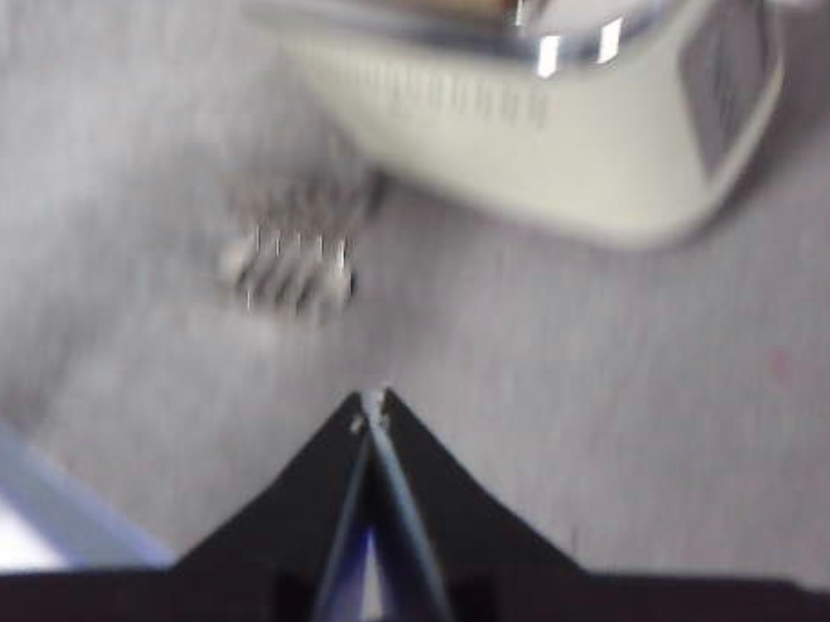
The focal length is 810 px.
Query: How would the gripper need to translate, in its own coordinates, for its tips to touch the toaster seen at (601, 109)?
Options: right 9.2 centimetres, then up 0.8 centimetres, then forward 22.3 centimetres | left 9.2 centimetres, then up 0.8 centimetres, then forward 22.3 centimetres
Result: right 9.2 centimetres, then up 0.8 centimetres, then forward 22.3 centimetres
